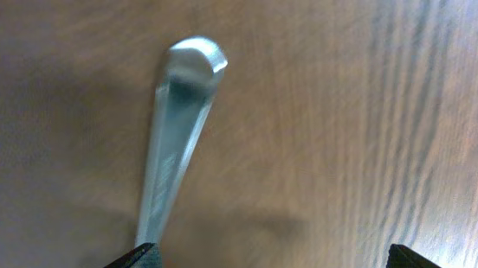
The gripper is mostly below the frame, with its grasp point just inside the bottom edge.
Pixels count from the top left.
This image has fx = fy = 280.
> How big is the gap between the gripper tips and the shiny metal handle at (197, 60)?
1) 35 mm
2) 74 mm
2) 74 mm
